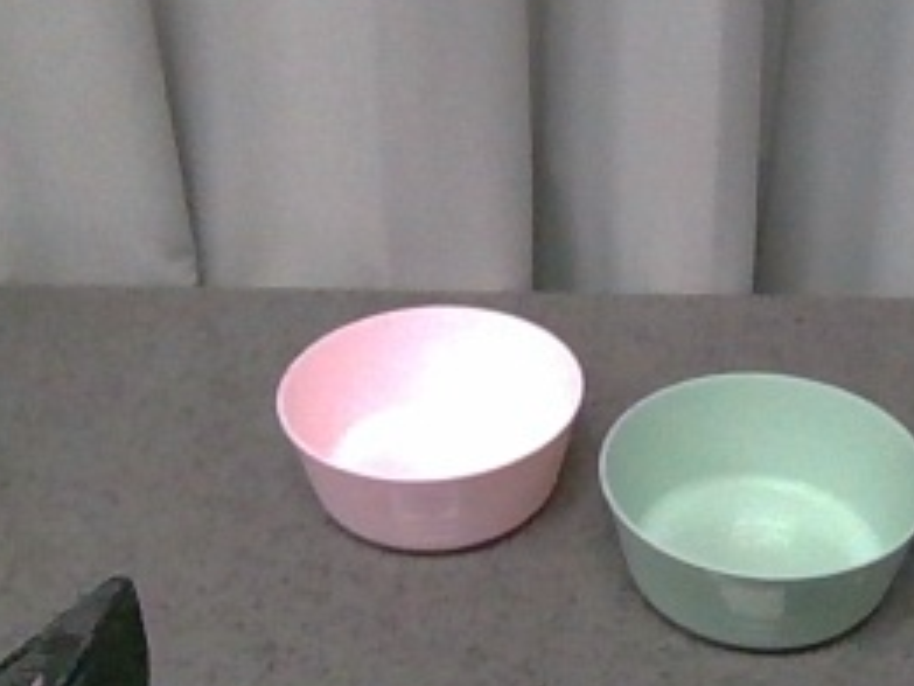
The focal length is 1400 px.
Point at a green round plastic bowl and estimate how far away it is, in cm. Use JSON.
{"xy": [768, 495], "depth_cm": 55.2}
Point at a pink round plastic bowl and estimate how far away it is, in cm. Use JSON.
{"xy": [425, 418], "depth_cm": 60.2}
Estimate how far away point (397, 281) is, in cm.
71.4
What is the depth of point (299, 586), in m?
0.520
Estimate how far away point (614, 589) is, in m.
0.516
